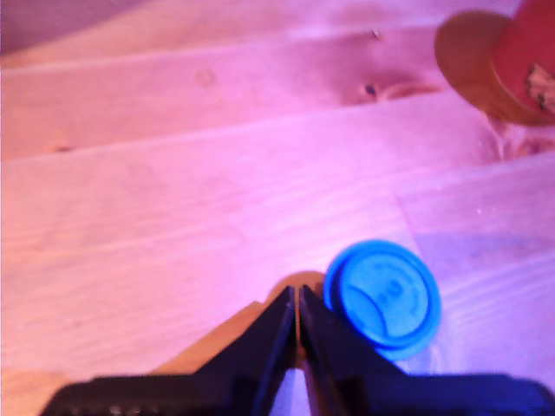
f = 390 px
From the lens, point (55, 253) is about 0.15 m away.
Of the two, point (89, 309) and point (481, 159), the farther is point (481, 159).
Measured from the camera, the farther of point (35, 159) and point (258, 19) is point (258, 19).
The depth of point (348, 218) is 0.18 m.
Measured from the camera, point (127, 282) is 0.15 m away.
